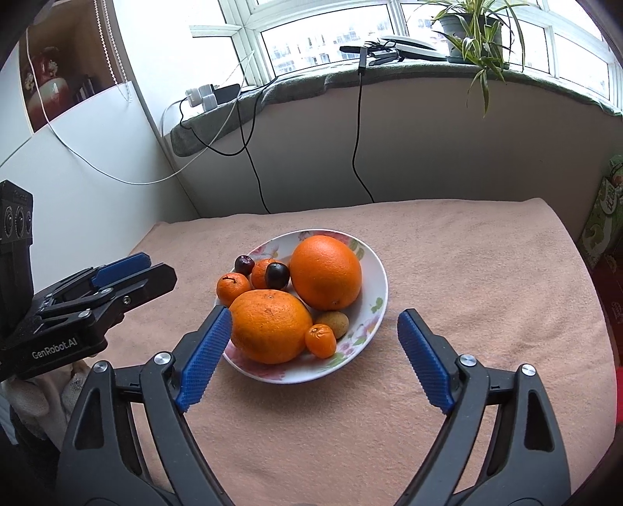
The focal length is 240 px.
Tell which is farther away: point (367, 215) or point (417, 332).

point (367, 215)

Tell which is farther away: point (448, 78) or point (137, 350).

point (448, 78)

Tell which is farther away: point (206, 199) or point (375, 123).

point (206, 199)

